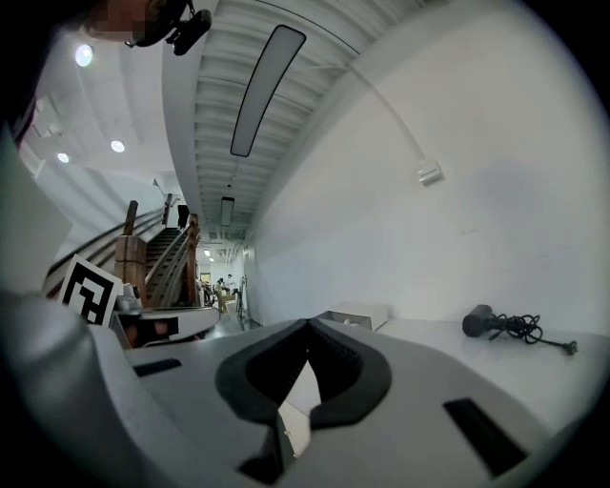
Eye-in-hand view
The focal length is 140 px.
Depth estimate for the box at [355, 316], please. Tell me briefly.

The z-distance from the camera to the box at [355, 316] is 58.7 centimeters.

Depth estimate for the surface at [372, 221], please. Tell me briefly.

The z-distance from the camera to the surface at [372, 221] is 70.2 centimeters.

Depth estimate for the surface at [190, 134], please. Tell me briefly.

The z-distance from the camera to the surface at [190, 134] is 102.3 centimeters.

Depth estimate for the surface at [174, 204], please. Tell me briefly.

The z-distance from the camera to the surface at [174, 204] is 267.5 centimeters.

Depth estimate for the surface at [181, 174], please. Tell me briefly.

The z-distance from the camera to the surface at [181, 174] is 141.1 centimeters.

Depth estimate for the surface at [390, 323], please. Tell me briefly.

The z-distance from the camera to the surface at [390, 323] is 54.8 centimeters.

